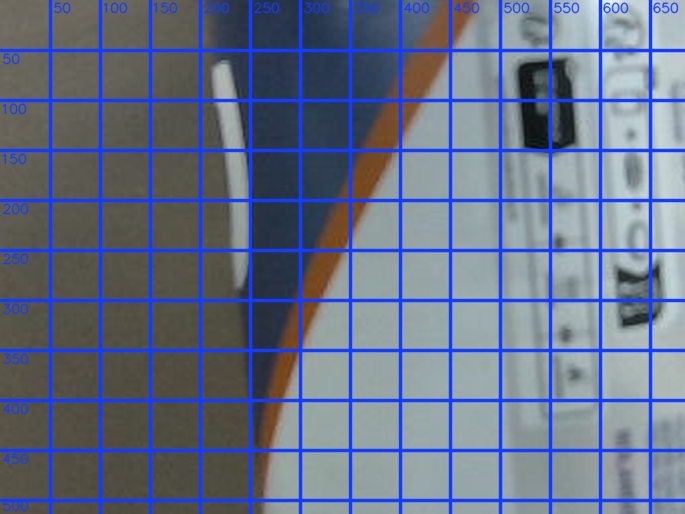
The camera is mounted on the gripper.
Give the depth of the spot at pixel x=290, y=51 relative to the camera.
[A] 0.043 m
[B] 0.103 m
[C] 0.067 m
[B] 0.103 m
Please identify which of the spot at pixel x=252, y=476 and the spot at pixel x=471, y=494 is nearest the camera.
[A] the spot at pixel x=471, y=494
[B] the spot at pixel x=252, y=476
[A] the spot at pixel x=471, y=494
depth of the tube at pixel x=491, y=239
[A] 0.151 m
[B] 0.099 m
[B] 0.099 m
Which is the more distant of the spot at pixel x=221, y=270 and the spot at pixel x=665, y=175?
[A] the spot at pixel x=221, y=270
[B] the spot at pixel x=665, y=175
[A] the spot at pixel x=221, y=270
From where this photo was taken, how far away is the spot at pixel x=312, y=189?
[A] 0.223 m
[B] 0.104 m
[B] 0.104 m
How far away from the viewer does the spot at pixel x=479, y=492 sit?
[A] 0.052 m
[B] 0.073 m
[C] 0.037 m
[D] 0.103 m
[D] 0.103 m
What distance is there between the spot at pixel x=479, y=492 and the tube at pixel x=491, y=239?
0.028 m.
